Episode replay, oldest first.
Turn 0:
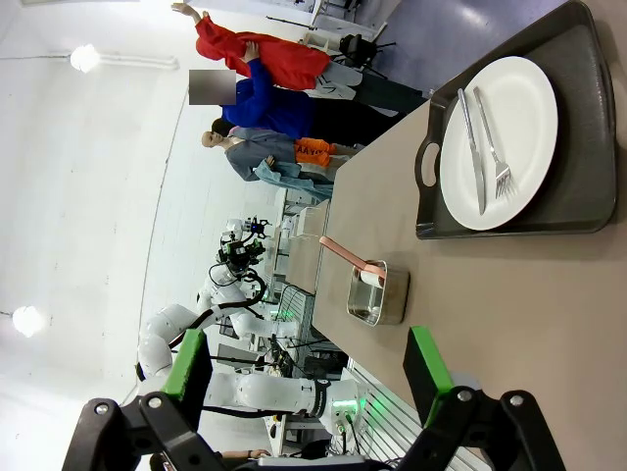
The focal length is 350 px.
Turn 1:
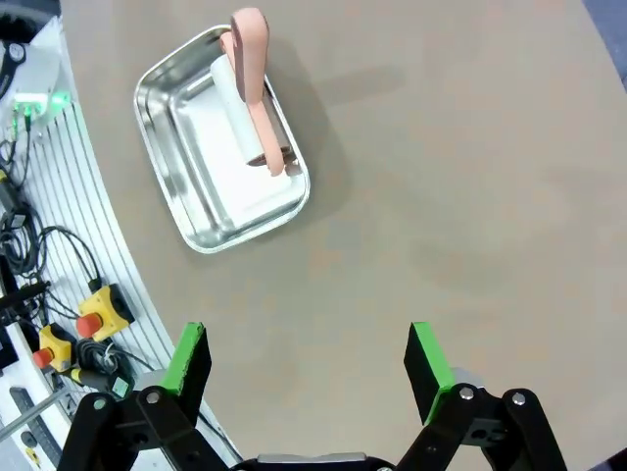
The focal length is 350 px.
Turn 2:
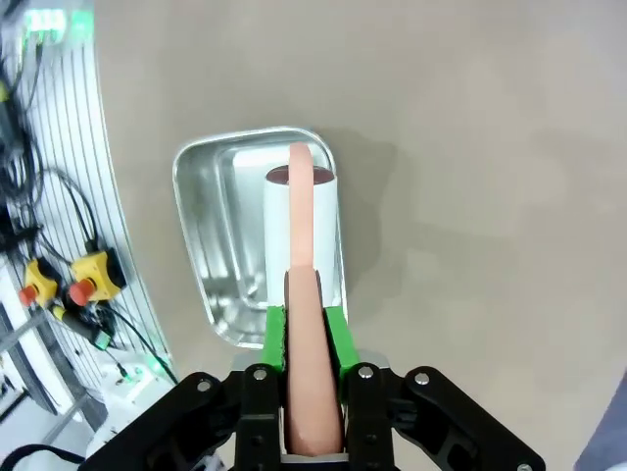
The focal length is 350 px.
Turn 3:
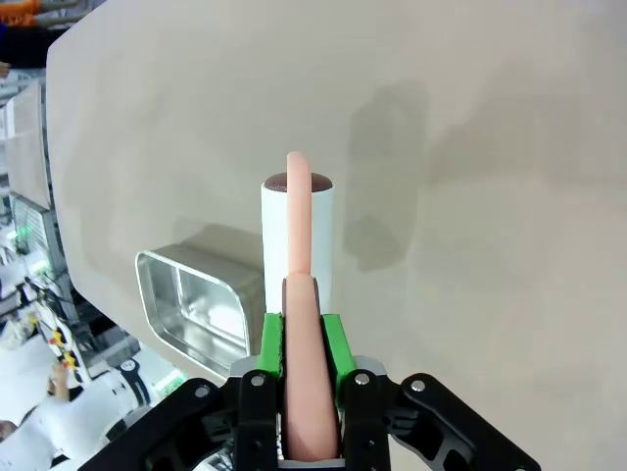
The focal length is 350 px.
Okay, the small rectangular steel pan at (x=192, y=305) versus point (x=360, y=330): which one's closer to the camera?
point (x=360, y=330)
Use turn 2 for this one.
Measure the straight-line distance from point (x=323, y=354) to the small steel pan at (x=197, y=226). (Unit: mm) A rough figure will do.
198
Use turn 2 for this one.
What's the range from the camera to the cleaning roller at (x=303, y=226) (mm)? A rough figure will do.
180
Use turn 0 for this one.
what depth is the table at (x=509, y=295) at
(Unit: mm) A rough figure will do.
398
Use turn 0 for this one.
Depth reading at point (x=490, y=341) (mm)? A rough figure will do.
413
